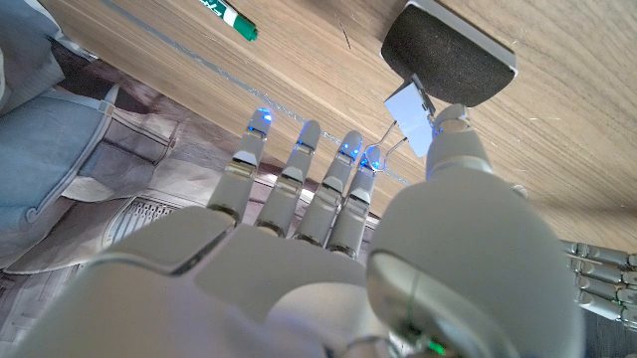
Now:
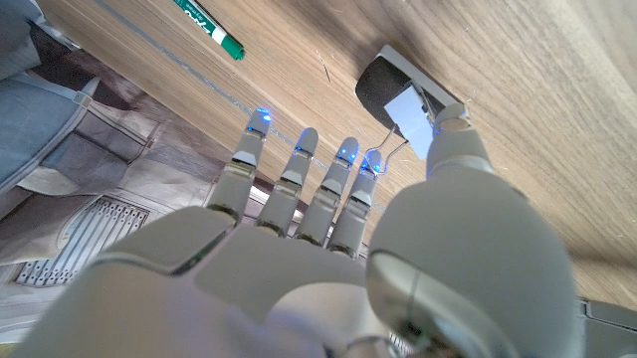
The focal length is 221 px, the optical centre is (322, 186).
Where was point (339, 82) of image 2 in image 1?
[361, 46]
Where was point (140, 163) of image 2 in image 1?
[166, 163]
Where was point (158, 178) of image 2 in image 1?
[184, 176]
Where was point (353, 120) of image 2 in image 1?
[377, 89]
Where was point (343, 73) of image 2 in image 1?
[365, 35]
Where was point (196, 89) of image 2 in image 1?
[211, 81]
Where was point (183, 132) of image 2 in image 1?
[202, 129]
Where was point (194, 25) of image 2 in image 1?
[204, 10]
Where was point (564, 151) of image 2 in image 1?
[636, 85]
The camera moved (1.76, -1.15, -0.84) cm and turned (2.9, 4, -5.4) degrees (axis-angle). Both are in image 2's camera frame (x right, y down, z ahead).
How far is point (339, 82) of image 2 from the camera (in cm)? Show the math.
Match in image 1: (361, 46)
Lens distortion: small, but non-square pixels can throw off triangulation
Depth ≈ 26.6 cm
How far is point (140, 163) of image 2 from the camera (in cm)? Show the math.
Match in image 1: (166, 163)
Lens distortion: small
Without the rotation = (166, 163) rotated by (-2.9, -4, 5.4) degrees = (145, 157)
Shift in y = 157 − 163 = -6 px, too small to triangulate
Depth ≈ 52.3 cm
